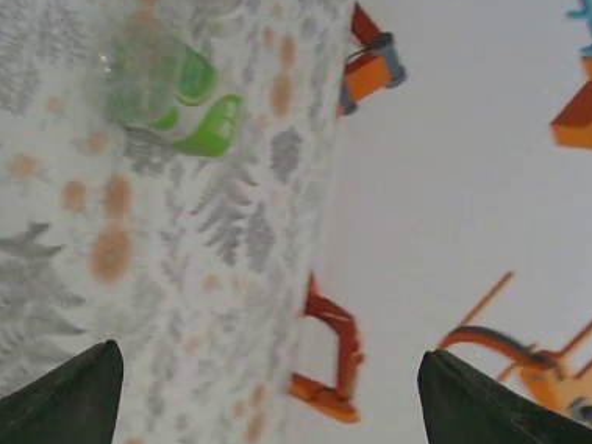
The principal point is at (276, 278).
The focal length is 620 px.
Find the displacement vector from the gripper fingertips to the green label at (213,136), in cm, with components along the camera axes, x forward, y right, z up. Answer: 27.1, -4.2, 11.6
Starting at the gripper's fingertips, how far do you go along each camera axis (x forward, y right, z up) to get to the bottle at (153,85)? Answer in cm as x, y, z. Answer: 22.8, -7.4, 13.8
